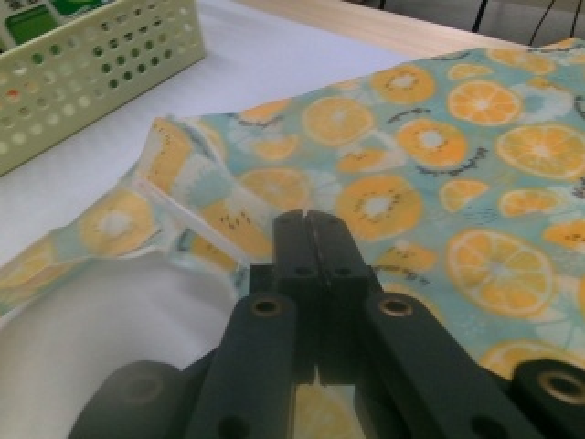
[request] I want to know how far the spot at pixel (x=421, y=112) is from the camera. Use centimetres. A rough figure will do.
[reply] 30 cm
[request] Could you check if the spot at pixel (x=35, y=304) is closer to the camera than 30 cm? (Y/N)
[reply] Y
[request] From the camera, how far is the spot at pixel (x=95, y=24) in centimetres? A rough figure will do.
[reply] 30 cm
